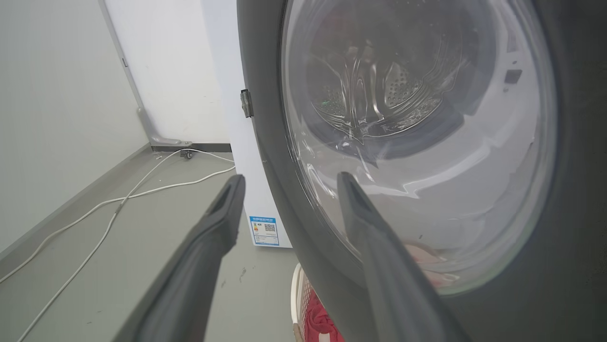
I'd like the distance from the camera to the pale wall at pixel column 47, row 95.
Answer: around 72.7cm
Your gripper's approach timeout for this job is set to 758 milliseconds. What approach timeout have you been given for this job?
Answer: The approach timeout is 758 milliseconds.
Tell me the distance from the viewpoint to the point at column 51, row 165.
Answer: around 75.2cm
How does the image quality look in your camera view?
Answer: The picture looks hazy and somewhat soft, with low contrast.
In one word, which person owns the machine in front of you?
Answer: Unknown
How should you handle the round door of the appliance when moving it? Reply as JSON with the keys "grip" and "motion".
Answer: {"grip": "hold the rim or latch side gently, without squeezing the clear part", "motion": "swing it slowly around its hinge without forcing it"}
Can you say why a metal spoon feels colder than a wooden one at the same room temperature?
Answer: Metal conducts heat away from the skin faster than wood does.
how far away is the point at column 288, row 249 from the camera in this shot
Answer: around 68.2cm
